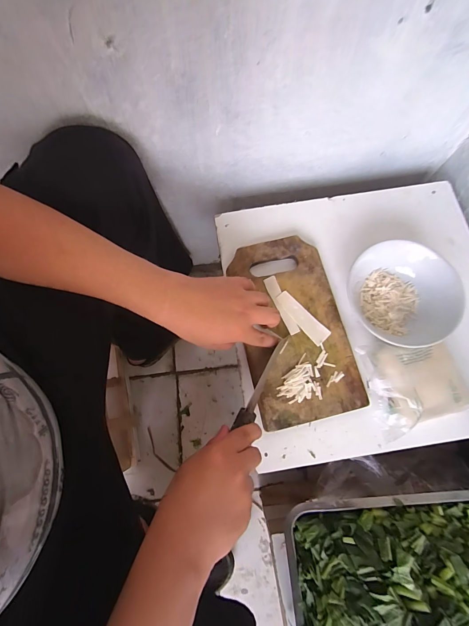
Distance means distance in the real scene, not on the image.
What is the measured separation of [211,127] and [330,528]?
607 millimetres

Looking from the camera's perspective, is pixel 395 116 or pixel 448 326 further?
pixel 395 116

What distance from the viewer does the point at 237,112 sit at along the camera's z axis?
1.371ft

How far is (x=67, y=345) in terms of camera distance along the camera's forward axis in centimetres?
62.1

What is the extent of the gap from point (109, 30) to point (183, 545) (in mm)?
508

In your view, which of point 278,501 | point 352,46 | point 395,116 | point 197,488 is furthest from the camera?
point 278,501

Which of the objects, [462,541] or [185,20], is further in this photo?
[462,541]

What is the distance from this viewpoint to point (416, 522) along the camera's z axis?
42.1cm

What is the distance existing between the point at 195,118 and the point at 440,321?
447mm

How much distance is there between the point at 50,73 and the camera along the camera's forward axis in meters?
0.341

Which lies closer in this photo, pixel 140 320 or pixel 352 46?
pixel 352 46

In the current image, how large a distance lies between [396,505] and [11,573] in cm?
47.1

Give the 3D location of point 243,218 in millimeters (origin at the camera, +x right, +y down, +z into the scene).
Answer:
(16, -164, 528)

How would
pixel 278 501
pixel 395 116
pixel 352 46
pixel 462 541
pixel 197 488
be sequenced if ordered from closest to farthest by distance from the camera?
pixel 197 488
pixel 352 46
pixel 462 541
pixel 395 116
pixel 278 501

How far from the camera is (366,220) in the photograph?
0.519 metres

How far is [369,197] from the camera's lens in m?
0.532

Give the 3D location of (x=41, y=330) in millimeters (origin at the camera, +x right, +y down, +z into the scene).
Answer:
(-381, 34, 597)

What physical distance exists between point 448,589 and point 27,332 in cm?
75.8

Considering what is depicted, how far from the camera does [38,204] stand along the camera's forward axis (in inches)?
13.21

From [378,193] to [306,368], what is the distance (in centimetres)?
34.0

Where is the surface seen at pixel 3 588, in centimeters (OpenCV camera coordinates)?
(-22.5, 26.9, 29.6)

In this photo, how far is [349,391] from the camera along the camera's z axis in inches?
16.97

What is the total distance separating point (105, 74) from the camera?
34.9 centimetres
